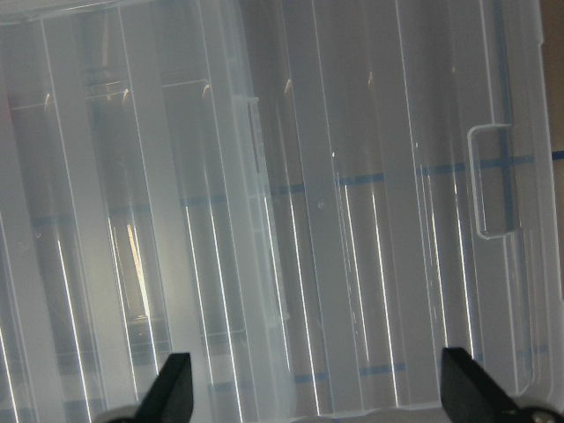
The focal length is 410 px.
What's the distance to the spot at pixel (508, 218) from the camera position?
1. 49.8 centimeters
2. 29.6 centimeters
1.
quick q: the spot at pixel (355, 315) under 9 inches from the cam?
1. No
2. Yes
1.
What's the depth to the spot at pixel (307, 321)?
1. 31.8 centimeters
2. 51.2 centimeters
2.
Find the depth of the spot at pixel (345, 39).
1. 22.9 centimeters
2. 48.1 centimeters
2.
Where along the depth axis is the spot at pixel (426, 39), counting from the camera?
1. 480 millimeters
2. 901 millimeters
1.
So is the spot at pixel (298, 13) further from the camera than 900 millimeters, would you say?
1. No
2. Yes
1.
